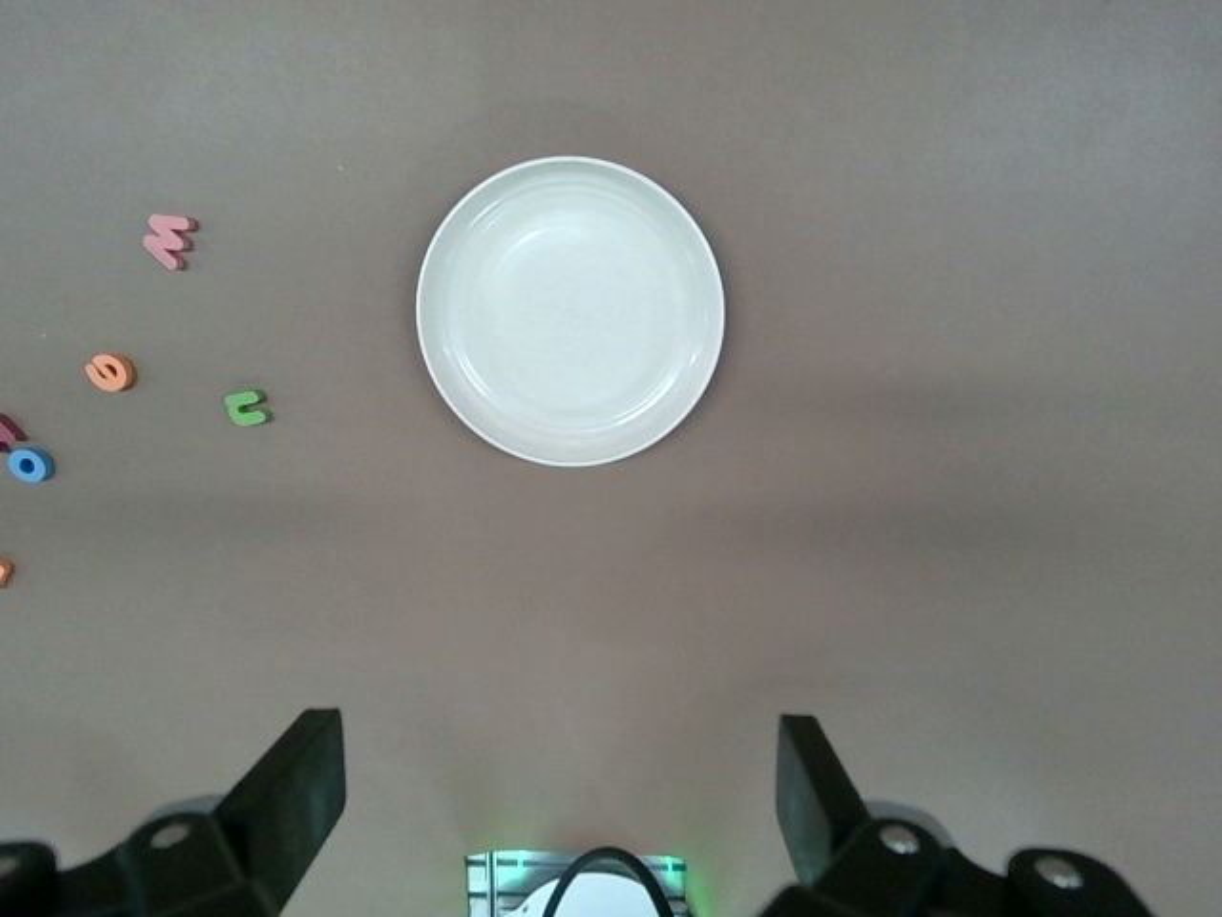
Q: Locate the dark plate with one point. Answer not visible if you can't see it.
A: not visible
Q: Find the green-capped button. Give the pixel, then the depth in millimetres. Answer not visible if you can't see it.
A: not visible
